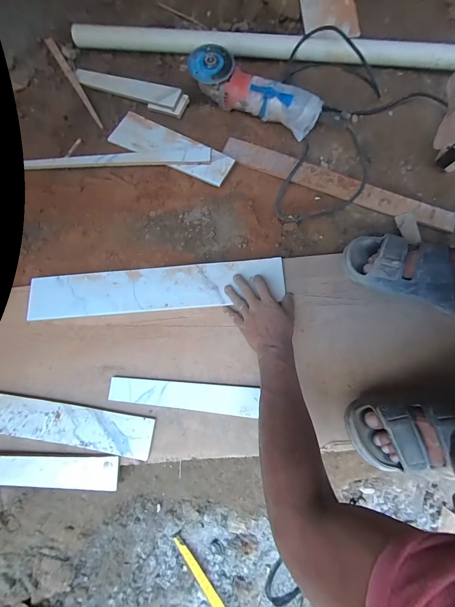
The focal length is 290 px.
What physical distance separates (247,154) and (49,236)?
452 millimetres

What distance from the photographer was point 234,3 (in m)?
0.736

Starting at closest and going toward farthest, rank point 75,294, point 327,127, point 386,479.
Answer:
point 386,479
point 75,294
point 327,127

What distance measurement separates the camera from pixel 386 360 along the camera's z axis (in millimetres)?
506

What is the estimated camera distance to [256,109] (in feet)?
2.046

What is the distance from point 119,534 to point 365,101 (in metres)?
1.023

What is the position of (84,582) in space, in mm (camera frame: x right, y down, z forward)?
(-254, 498, 519)

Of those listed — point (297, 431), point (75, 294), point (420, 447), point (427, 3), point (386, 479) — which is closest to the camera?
point (297, 431)

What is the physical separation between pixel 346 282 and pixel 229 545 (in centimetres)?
51.5

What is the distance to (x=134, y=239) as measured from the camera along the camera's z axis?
618 millimetres

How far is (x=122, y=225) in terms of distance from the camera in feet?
2.041

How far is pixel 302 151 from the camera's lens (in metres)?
0.633

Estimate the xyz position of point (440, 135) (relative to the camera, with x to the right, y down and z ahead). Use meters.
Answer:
(0.177, -0.139, 0.241)

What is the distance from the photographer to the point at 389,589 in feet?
0.532

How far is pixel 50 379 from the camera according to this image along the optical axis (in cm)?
54.2

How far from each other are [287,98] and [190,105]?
22.2 centimetres

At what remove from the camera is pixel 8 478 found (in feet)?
1.610

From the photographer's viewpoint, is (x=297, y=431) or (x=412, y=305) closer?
(x=297, y=431)

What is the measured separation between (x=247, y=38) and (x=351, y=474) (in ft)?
2.971

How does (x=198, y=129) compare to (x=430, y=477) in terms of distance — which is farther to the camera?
(x=198, y=129)

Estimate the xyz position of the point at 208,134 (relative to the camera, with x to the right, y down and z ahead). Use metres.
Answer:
(-0.042, -0.373, 0.641)

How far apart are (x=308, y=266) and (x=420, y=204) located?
27.5 centimetres

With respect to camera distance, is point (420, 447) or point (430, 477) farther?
point (430, 477)
